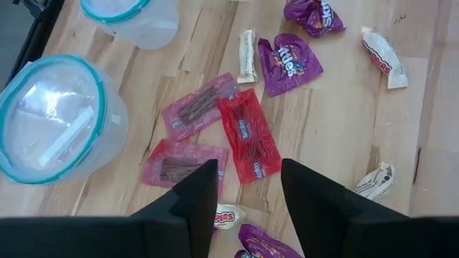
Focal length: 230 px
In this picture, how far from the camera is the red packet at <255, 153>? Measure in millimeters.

288 millimeters

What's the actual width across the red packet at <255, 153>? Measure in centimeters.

5.3 centimeters

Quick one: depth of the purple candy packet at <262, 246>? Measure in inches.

10.1 inches

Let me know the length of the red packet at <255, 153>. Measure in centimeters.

11.3 centimeters

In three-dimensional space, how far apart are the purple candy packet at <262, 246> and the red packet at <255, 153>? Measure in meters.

0.106 meters

